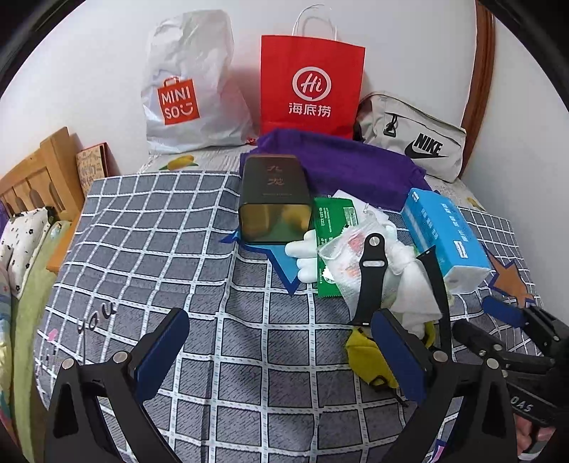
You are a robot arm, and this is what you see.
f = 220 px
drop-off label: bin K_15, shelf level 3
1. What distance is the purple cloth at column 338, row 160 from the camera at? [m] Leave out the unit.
0.431
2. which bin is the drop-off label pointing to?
The label points to bin K_15.
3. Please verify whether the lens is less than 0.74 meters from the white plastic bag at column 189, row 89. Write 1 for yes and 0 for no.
1
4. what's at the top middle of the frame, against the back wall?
It's a red bag with a light-coloured handle.
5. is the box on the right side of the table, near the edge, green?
No, the box there is blue with a white lower part.
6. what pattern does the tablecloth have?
It has a grid of light lines on a dark grey background.
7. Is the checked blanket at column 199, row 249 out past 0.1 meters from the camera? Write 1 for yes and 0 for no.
1
